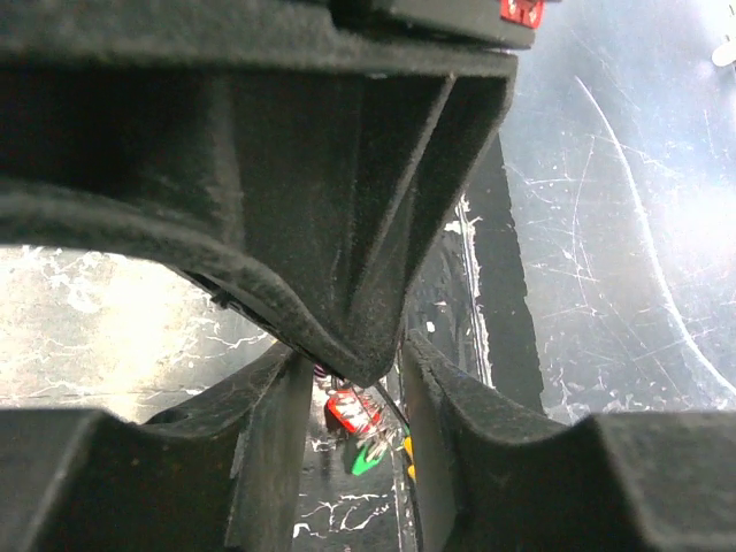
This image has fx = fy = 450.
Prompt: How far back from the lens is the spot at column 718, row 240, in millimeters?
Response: Roughly 487 millimeters.

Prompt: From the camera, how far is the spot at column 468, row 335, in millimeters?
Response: Roughly 367 millimeters.

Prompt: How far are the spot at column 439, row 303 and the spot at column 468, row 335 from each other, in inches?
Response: Roughly 1.4 inches.

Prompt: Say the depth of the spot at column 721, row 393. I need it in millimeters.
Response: Roughly 428 millimeters.

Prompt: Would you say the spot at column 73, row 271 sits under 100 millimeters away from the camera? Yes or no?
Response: No.

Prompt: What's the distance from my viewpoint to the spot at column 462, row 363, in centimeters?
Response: Roughly 35.9 centimeters.

